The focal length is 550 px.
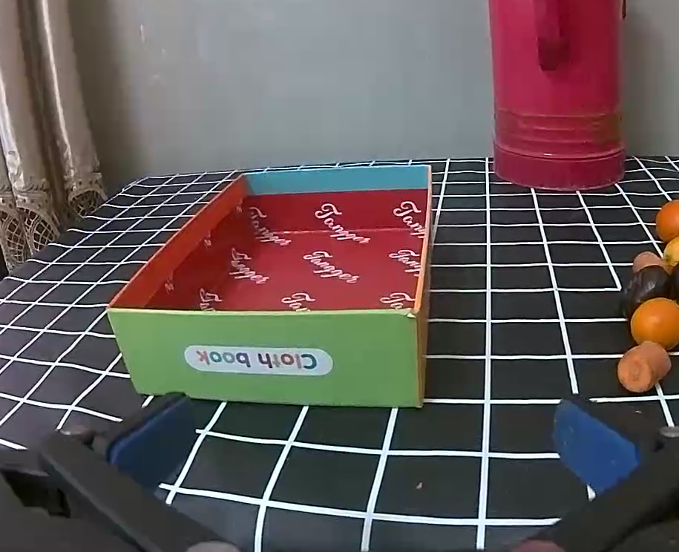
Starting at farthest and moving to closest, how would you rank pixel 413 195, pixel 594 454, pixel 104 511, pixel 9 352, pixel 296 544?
pixel 413 195, pixel 9 352, pixel 296 544, pixel 594 454, pixel 104 511

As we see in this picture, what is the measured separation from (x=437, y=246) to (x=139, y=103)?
526mm

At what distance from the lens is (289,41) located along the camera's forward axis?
659mm

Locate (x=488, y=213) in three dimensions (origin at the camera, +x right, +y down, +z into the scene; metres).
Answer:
(0.134, -0.056, 0.486)

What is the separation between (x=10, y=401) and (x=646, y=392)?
37.4 centimetres

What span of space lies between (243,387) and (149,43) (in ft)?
1.992

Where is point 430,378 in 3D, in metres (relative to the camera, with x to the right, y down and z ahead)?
(0.048, 0.055, 0.291)

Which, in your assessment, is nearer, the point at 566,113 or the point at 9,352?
the point at 9,352

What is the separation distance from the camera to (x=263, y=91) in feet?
2.283

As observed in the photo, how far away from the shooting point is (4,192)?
2.195 feet

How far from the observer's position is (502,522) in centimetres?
19.8

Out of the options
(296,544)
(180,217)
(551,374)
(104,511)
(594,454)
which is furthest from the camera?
(180,217)

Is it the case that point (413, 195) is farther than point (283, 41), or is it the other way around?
point (283, 41)

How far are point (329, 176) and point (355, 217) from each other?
0.041 metres

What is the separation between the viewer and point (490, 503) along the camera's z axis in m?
0.208

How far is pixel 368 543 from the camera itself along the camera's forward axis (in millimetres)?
200

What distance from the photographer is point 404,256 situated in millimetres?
423

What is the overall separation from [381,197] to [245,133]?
335 millimetres

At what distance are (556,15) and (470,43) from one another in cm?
19.6

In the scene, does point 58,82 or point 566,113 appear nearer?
point 566,113

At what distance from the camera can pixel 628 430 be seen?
0.094 m

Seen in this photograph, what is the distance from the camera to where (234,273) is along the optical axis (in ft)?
1.407

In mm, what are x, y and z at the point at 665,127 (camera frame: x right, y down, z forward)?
(406, -188, 593)
